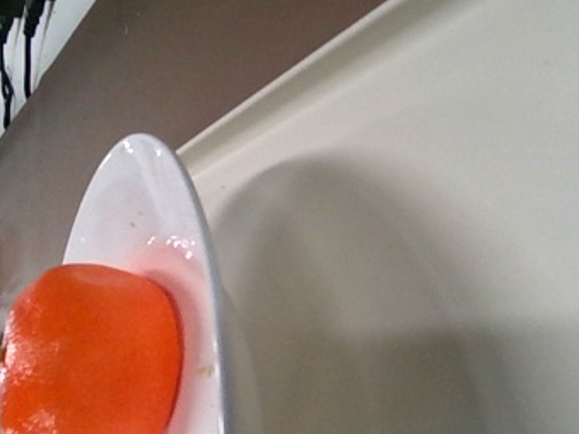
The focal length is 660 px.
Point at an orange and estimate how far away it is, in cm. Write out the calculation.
Location: (91, 342)
Endpoints: (2, 357), (178, 384)
Apparent size = √((178 − 2)² + (384 − 357)²) = 178 px
Real size ≈ 5.5 cm
Distance from the camera = focal length × real size / apparent size = 660 × 5.5 / 178 = 20.4 cm
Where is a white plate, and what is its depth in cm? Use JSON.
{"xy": [140, 226], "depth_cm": 22.9}
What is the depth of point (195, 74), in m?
0.32
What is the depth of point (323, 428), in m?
0.22
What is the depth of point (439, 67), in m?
0.18
